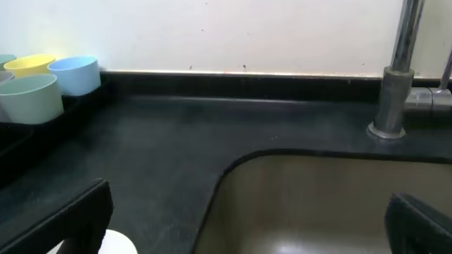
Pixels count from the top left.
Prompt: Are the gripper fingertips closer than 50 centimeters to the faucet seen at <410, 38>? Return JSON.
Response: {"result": true}

